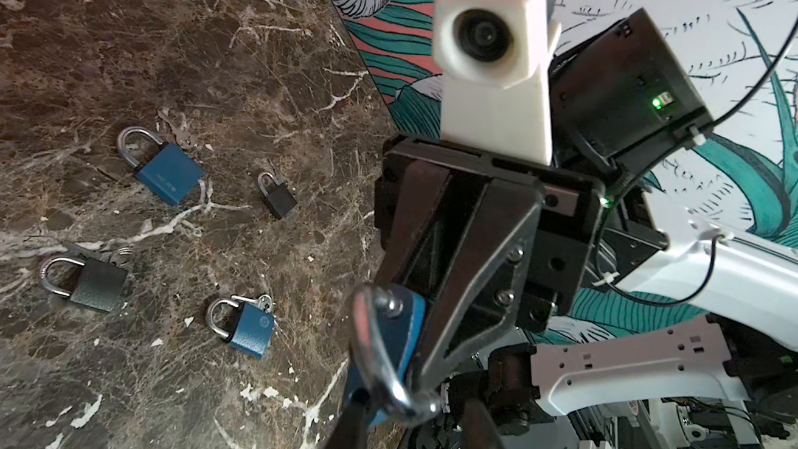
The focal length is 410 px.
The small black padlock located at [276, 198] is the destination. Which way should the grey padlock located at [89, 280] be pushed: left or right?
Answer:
Right.
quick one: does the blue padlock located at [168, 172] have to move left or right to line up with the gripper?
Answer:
Right.
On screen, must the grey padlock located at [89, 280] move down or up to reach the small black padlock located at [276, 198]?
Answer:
Up.
